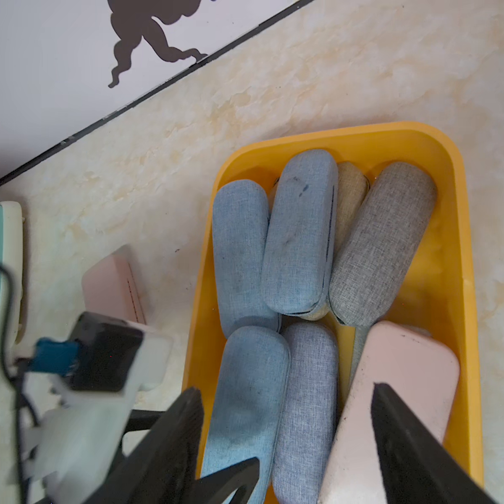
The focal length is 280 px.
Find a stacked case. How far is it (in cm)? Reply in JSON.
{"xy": [298, 236], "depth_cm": 25.6}
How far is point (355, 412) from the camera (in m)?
0.23
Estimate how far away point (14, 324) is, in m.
0.49
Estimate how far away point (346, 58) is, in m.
0.40
